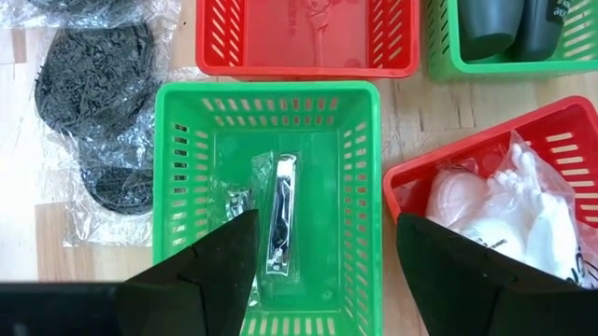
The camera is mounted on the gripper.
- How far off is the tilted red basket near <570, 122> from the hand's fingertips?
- 14.8 centimeters
